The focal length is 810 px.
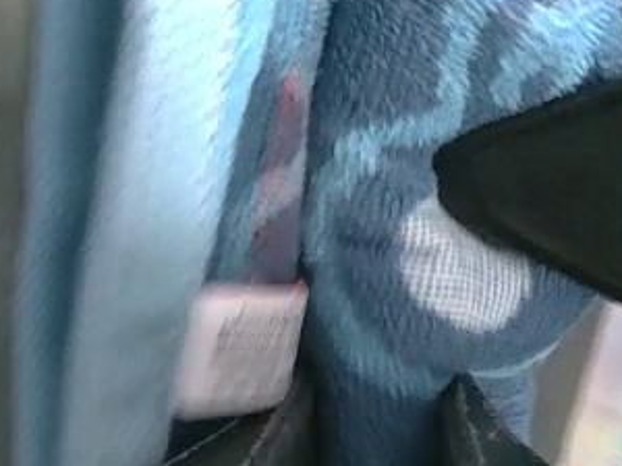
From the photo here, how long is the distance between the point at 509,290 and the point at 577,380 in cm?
27.7

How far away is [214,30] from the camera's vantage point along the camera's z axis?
9.4 centimetres

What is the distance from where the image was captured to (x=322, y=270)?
12.4cm

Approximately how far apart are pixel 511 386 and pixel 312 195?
52mm

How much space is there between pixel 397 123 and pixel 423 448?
2.11 inches

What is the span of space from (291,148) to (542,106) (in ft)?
0.12

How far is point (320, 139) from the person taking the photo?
0.392 ft

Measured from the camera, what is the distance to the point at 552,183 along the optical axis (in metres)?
0.12

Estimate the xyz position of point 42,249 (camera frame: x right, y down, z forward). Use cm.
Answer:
(-3.1, 0.2, 10.0)

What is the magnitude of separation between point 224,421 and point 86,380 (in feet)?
0.08

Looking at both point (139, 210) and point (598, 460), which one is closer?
point (139, 210)

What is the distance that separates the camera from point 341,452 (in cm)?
13.1

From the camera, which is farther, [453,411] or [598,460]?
[598,460]

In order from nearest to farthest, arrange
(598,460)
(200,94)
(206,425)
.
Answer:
(200,94), (206,425), (598,460)

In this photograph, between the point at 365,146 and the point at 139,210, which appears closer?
the point at 139,210

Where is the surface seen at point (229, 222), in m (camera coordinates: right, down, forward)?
(-0.011, -0.001, 0.111)

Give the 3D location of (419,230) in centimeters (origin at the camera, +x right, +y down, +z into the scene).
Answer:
(1.7, 0.0, 12.4)

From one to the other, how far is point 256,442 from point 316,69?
0.05 metres

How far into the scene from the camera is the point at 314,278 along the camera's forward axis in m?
0.12

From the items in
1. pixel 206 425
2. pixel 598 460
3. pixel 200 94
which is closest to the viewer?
pixel 200 94

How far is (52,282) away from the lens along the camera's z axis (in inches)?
3.98

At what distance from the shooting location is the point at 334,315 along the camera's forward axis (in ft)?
0.41

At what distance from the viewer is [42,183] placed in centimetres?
9.8
